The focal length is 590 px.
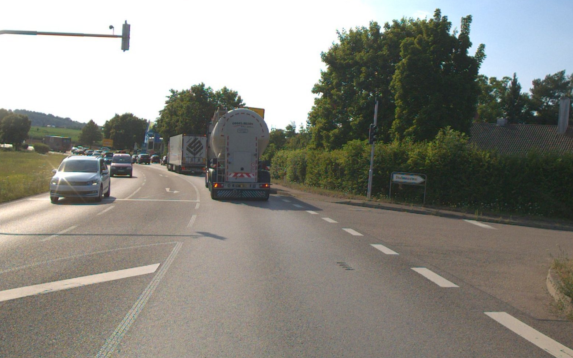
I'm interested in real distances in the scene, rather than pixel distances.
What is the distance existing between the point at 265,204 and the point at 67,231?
1077 cm

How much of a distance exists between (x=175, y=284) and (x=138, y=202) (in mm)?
15346

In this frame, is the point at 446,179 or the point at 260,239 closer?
the point at 260,239

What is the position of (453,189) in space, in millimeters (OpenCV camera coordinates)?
(7357, 463, 26061)

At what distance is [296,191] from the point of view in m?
31.1

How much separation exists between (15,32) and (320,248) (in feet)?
45.9

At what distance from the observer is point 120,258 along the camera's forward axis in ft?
31.6

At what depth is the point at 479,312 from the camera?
6346 millimetres

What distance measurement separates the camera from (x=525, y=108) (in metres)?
71.2

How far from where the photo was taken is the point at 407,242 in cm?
1262

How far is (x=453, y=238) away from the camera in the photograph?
14424 mm

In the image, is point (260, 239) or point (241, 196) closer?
point (260, 239)

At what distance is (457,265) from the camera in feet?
30.8

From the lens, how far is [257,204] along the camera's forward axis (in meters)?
23.2

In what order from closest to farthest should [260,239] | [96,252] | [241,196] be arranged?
[96,252] → [260,239] → [241,196]

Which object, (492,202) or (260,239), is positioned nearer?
(260,239)

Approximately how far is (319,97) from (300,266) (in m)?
32.6

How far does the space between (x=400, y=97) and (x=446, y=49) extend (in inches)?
131

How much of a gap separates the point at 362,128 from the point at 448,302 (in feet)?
96.4

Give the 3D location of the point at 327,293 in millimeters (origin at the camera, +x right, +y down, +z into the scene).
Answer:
(490, 1302, 7071)

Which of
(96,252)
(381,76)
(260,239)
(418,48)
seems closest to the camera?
(96,252)

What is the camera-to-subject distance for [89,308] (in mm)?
6297

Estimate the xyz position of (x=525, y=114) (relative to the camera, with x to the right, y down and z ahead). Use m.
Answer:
(28.60, -7.28, 70.41)
